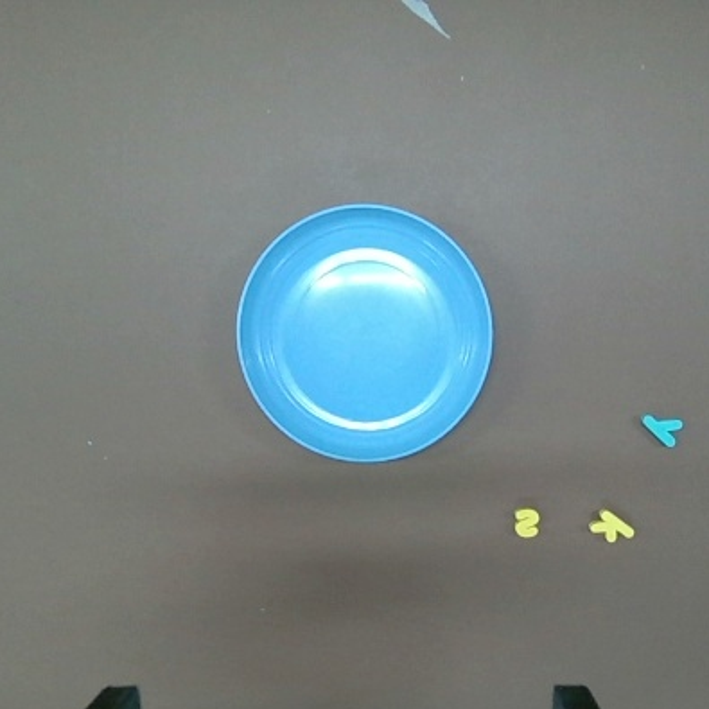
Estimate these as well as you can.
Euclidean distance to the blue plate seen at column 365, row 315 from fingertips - 16 inches.
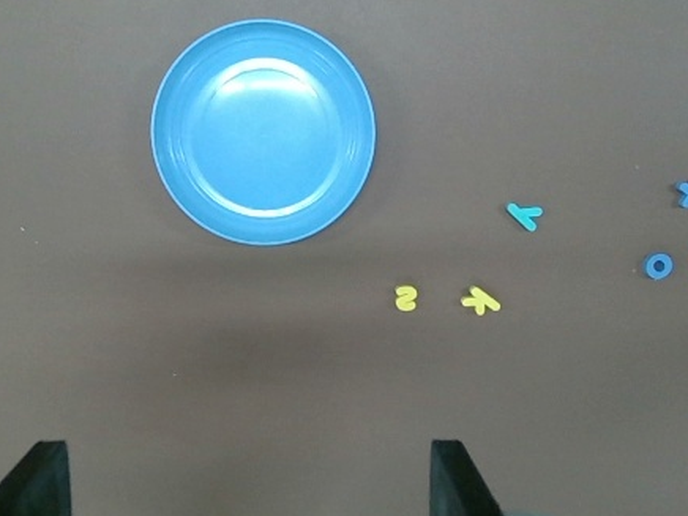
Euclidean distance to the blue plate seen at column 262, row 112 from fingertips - 17 inches.
